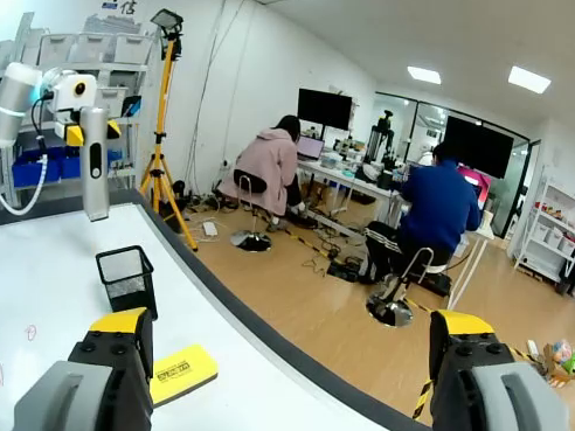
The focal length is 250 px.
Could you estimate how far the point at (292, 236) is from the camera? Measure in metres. Around 2.45 metres
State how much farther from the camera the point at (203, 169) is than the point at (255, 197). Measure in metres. Around 1.02 metres
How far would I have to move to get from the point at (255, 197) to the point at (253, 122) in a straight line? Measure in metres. Around 1.72 metres
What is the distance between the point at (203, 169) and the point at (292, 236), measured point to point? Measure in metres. Around 1.39 metres
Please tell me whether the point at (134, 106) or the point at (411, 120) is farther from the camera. The point at (411, 120)
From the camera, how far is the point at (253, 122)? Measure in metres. Around 3.14 metres
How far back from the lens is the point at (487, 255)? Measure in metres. Around 2.87 metres
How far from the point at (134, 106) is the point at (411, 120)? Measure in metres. Around 5.49 metres
